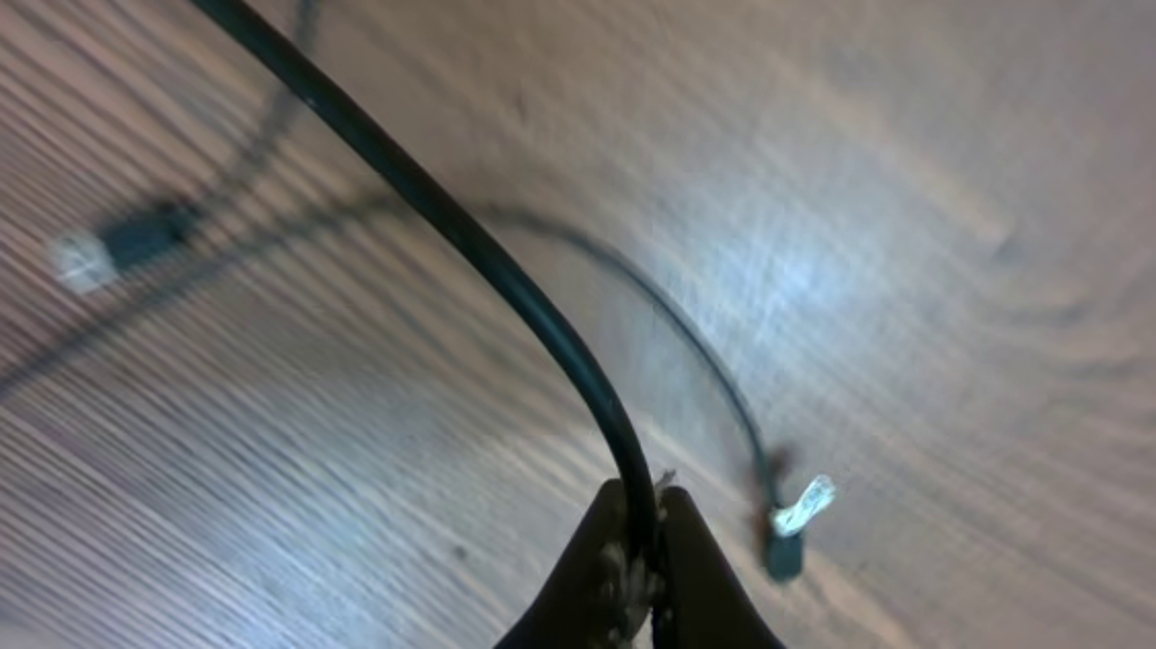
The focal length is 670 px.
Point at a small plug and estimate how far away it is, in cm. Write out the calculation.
Location: (99, 255)
Edge pixels: (58, 271), (188, 219)
Size in the image = √((188 - 58)² + (271 - 219)²) = 140 px
Actual size ≈ 3.8 cm
Distance from the camera = focal length × actual size / size in the image = 670 × 3.8 / 140 = 18.2 cm
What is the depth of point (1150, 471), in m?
0.23
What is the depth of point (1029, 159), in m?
0.21
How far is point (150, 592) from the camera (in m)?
0.20
